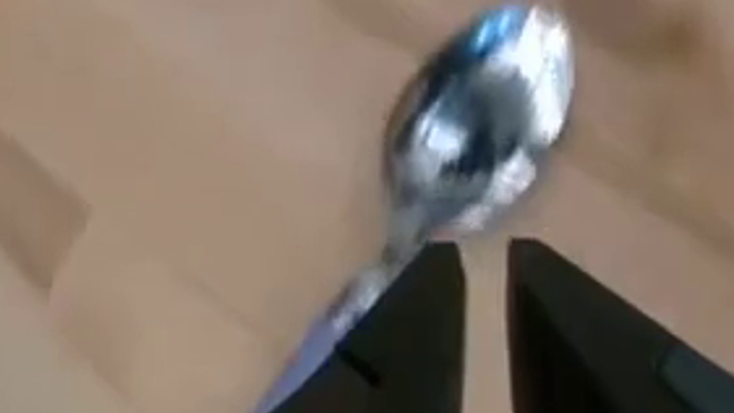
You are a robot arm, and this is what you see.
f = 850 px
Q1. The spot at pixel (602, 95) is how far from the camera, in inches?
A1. Approx. 7.0 in

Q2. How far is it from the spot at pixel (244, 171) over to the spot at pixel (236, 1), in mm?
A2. Approx. 42 mm

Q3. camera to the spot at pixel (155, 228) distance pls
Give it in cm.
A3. Approx. 22.6 cm

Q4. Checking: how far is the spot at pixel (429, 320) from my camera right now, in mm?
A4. Approx. 81 mm

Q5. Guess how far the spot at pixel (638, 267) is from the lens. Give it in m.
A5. Approx. 0.180 m

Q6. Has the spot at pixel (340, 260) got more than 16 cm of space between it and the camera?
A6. Yes

